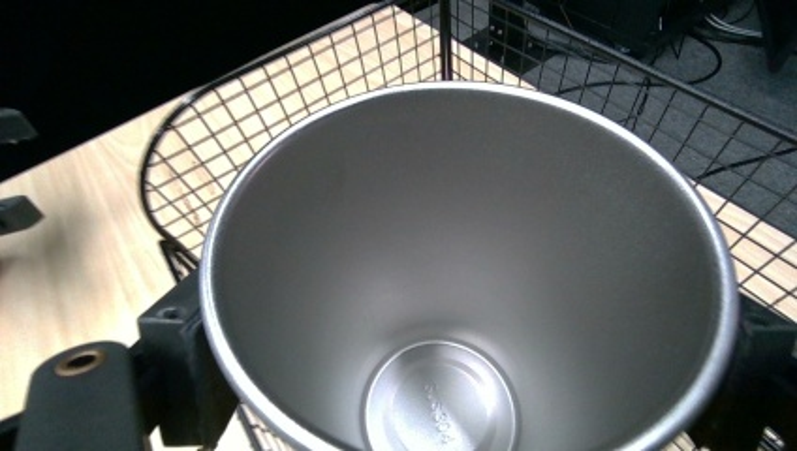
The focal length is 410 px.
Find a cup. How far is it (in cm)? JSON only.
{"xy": [470, 282], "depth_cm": 12.2}
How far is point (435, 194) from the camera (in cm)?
10.5
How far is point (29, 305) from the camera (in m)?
0.325
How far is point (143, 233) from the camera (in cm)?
35.5
